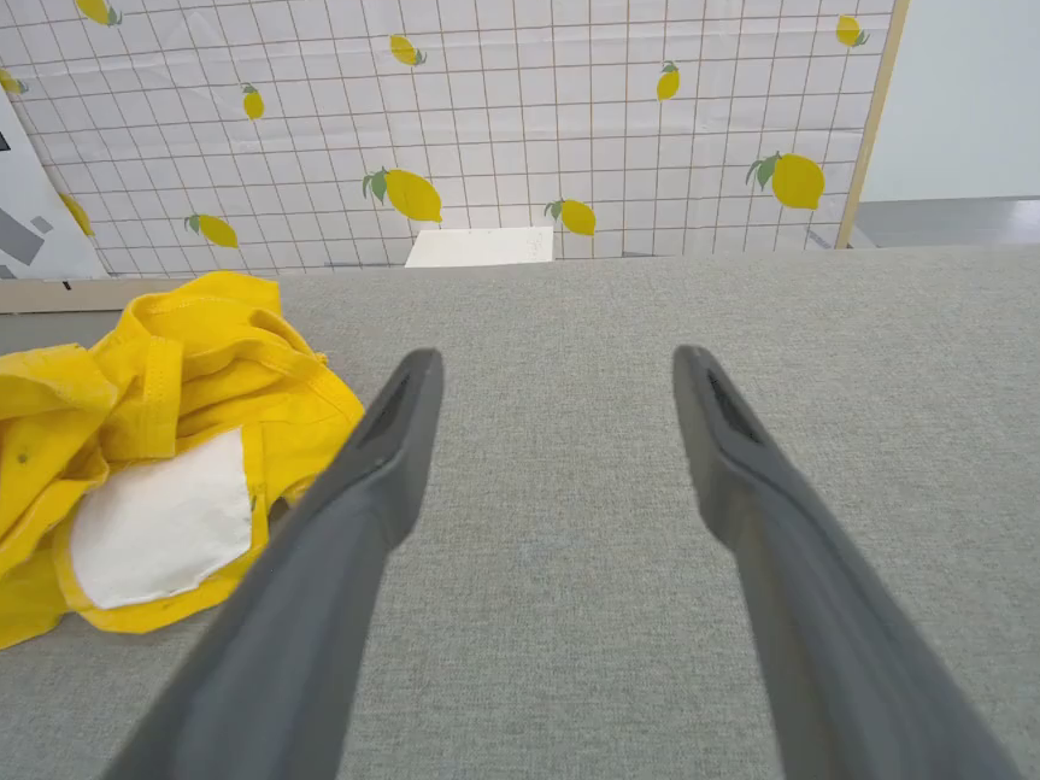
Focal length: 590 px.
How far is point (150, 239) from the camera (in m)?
0.959
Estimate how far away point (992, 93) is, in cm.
94.6
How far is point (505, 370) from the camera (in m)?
0.319
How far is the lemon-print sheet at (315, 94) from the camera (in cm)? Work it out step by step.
Physical size ≈ 122.3 cm
Opposite edges: (9, 94), (871, 94)
Apparent size = 871 − 9 = 862 px
Depth = focal length × physical size ÷ apparent size = 590 × 122.3 ÷ 862 = 83.7 cm
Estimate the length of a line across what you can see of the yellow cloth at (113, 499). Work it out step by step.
Physical size ≈ 10.7 cm
Opposite edges: (49, 348), (166, 624)
Apparent size = √((166 − 49)² + (624 − 348)²) = 300 px
